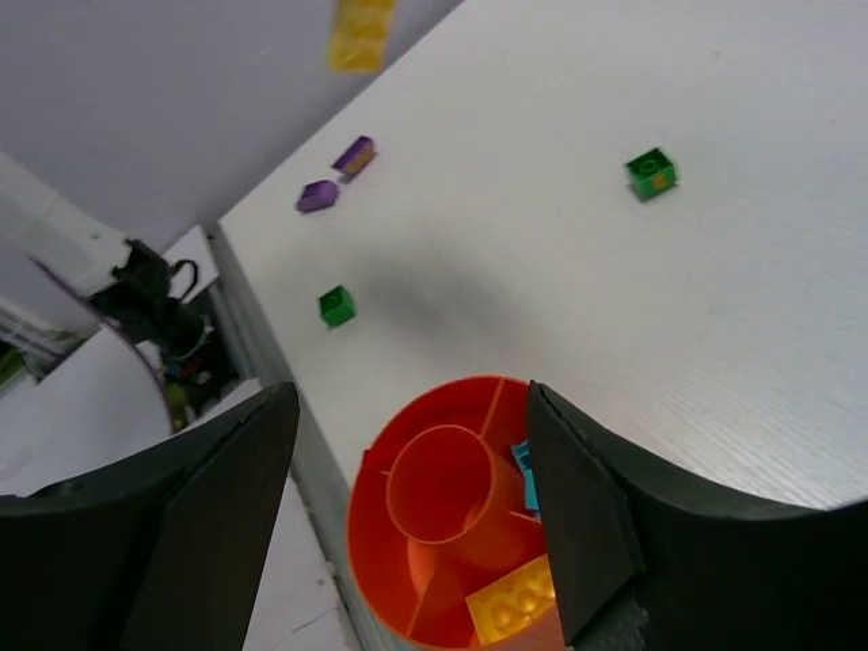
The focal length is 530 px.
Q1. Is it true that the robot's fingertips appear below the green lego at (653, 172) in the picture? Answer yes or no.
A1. Yes.

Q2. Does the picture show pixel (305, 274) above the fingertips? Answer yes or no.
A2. Yes.

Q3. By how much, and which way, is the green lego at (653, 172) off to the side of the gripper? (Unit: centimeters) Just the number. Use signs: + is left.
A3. -18.9

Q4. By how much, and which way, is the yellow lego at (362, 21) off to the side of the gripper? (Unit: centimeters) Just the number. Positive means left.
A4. +3.2

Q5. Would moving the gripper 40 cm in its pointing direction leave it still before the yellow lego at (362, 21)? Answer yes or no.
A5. No.

